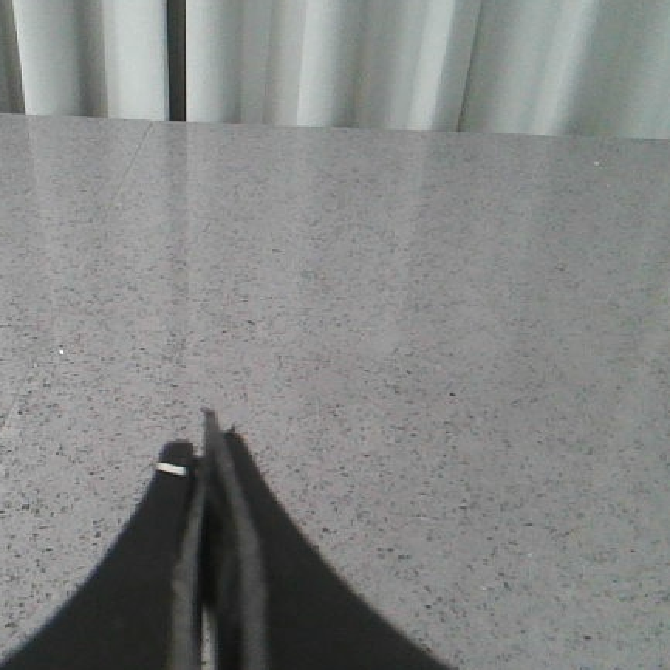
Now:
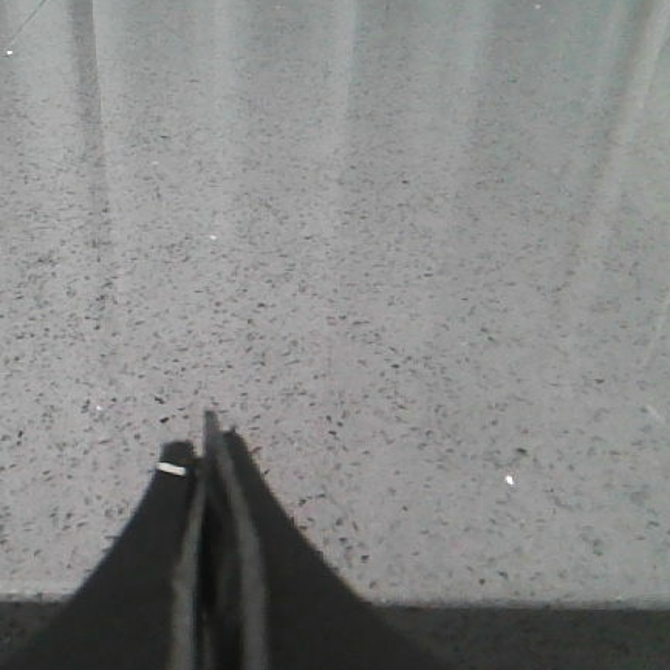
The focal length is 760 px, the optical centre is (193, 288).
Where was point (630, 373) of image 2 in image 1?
[610, 633]
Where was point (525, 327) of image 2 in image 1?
[533, 576]
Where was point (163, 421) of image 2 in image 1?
hidden
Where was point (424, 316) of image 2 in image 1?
[454, 556]
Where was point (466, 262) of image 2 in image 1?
[493, 498]
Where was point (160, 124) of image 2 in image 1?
[246, 308]
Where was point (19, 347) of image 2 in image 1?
hidden
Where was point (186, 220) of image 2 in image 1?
[266, 429]
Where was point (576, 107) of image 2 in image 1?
[612, 312]
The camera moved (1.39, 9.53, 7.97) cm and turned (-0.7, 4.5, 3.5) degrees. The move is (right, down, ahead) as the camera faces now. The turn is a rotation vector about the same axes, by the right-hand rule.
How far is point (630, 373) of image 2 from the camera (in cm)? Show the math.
Match in image 1: (610, 633)
Lens distortion: small
Corrected for the turn = (610, 633) rotated by (0.7, -4.5, -3.5) degrees = (552, 585)
Disparity in y = 585 − 373 = 212 px
Pixels from centre = 585 − 288 = 297 px
Depth = (focal length × move down − pixels from centre × move ahead) / disparity = (760 × 9.53 − 297 × 7.97) / 212 = (7242.8 − 2367.09) / 212 = 4875.71 / 212 = 23.0 cm
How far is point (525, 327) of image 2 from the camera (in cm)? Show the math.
Match in image 1: (533, 576)
Lens distortion: small
Corrected for the turn = (533, 576) rotated by (0.7, -4.5, -3.5) degrees = (478, 538)
Disparity in y = 538 − 327 = 211 px
Pixels from centre = 538 − 288 = 250 px
Depth = (focal length × move down − pixels from centre × move ahead) / disparity = (760 × 9.53 − 250 × 7.97) / 211 = (7242.8 − 1992.5) / 211 = 5250.3 / 211 = 24.9 cm
